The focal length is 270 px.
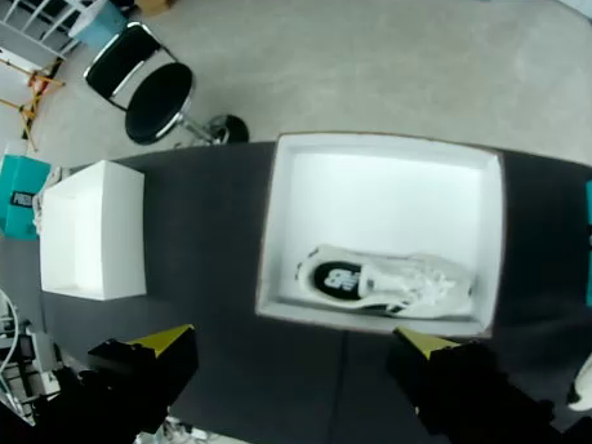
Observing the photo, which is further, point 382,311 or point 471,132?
point 471,132

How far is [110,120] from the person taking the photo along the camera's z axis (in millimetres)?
1753

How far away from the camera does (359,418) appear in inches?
17.15

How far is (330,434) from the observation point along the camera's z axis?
1.456ft

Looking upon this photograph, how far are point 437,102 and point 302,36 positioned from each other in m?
0.90

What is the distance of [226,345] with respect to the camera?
51.8 cm

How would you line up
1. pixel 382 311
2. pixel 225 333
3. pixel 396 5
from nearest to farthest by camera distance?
pixel 382 311, pixel 225 333, pixel 396 5

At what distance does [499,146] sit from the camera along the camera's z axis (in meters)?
1.05

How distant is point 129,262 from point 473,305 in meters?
0.72

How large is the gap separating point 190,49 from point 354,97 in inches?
51.16

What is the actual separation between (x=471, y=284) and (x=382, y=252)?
17.1 centimetres

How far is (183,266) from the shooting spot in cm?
56.0

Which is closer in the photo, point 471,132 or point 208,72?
point 471,132

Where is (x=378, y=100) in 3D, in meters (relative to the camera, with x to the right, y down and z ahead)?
(0.418, -0.622, 1.244)

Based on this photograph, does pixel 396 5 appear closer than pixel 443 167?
No

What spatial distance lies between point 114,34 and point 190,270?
296.1 cm

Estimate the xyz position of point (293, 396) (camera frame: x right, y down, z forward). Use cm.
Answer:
(-0.5, 35.5, 47.3)

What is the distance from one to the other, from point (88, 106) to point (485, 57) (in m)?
3.23

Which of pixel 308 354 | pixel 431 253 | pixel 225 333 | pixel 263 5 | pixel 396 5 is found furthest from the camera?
pixel 263 5

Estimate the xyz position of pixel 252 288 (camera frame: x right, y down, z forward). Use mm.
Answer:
(-86, 130, 516)

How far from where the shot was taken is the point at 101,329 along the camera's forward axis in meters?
0.62

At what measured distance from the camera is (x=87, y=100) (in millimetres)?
1922

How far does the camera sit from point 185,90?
2.880 feet
